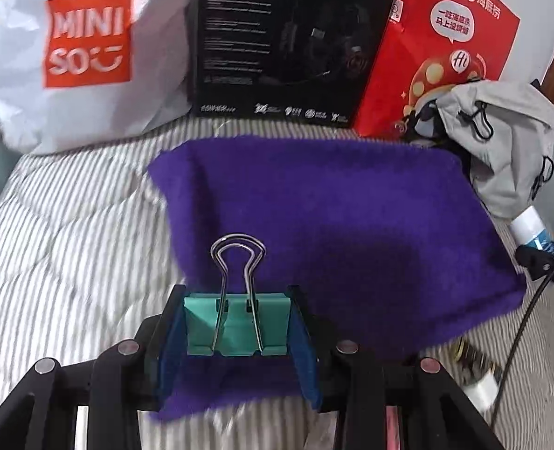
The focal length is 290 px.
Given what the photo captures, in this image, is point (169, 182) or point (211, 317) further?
point (169, 182)

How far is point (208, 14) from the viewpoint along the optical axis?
8.82 inches

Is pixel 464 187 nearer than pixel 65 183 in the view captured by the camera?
No

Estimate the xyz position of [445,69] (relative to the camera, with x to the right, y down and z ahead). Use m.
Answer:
(0.221, -0.191, 0.276)

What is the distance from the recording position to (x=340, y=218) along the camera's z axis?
26.7 centimetres

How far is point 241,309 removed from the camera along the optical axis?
0.335ft

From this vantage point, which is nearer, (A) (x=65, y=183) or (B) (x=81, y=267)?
(B) (x=81, y=267)

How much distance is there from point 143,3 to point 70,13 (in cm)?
6.5

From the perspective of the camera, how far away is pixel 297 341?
0.296 ft

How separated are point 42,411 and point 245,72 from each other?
330 mm

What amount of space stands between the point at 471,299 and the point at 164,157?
0.334m

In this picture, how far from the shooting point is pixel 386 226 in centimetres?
27.4

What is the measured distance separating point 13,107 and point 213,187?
0.247m

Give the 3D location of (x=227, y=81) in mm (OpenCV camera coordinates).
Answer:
(-52, -163, 293)

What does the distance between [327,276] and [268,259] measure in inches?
1.96

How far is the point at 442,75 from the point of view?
0.283m

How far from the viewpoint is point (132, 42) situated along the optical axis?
177 mm

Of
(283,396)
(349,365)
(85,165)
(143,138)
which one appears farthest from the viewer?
(143,138)

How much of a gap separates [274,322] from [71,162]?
0.949 feet

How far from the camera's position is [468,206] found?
297mm

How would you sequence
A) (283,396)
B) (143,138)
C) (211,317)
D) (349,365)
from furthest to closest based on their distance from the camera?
(143,138)
(283,396)
(211,317)
(349,365)

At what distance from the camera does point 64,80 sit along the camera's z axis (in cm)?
17.7

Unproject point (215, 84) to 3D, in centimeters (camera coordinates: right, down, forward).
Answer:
(-6.7, -16.1, 29.3)
